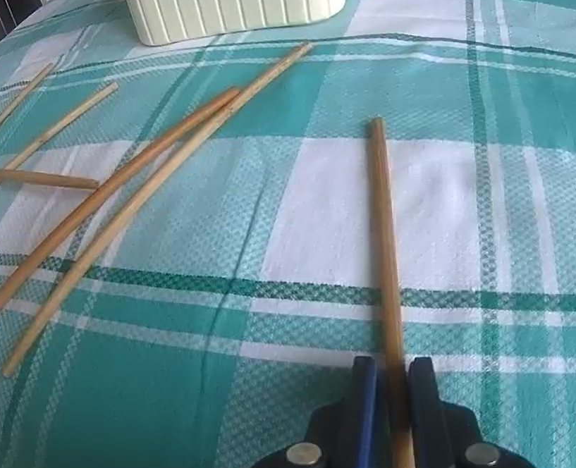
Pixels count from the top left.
**What is the distance between the camera and the point at (x=264, y=408)?**
12.6 cm.

**So how far away from us is the single chopstick at pixel (x=387, y=247) in this picture?**
15.0 cm.

**how far away is the point at (x=357, y=24) from the camera in this shot**
26.3 cm.

**Find the distance between the point at (x=425, y=137) and the camera.**
18.4 cm.

**I'm wondering how far the single chopstick at pixel (x=387, y=247) is from the point at (x=394, y=113).**
8.0 cm.

**What's the z-distance of the point at (x=394, y=113) from the camera?**
19.7 cm.

**Which one is more distant from the lens: the point at (x=69, y=196) or the point at (x=568, y=407)?**
The point at (x=69, y=196).

**Need depth of the point at (x=481, y=52) from the camera.**
22.1 cm.

